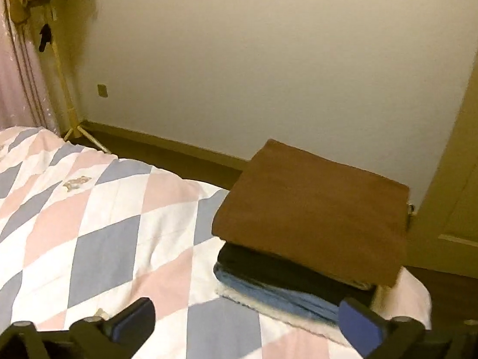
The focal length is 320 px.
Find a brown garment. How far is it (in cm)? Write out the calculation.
Location: (332, 218)
Endpoints: (235, 184), (406, 245)
Apparent size = sqrt((406 - 235)^2 + (245 - 184)^2) = 182 px
True size ≈ 25.6 cm
Distance from the camera = focal length * true size / apparent size = 320 * 25.6 / 182 = 45.0 cm
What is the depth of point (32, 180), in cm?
74.1
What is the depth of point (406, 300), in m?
0.547
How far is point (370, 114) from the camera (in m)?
1.303
